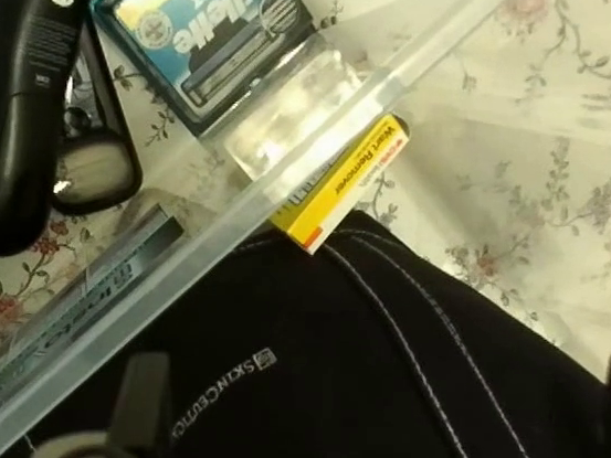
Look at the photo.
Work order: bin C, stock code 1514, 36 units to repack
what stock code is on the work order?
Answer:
The stock code is 1514.
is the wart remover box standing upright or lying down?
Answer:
It's lying down.
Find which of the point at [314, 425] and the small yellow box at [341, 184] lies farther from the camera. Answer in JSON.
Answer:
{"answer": "small yellow box at [341, 184]"}
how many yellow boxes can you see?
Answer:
There is one yellow box.
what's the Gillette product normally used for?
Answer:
Shaving hair
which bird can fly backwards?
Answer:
The hummingbird
